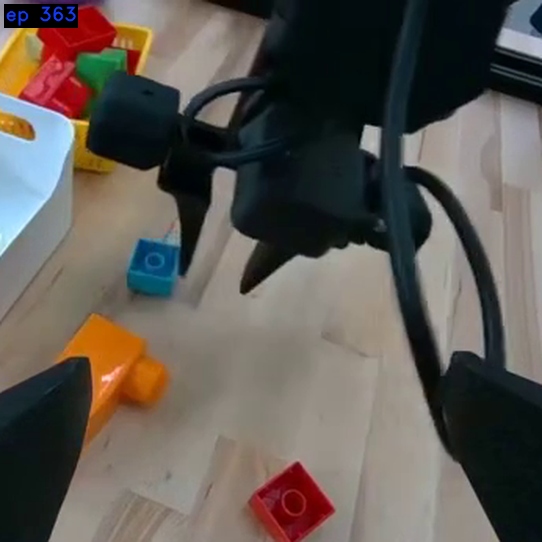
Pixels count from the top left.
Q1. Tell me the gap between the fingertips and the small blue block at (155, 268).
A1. About 244 millimetres

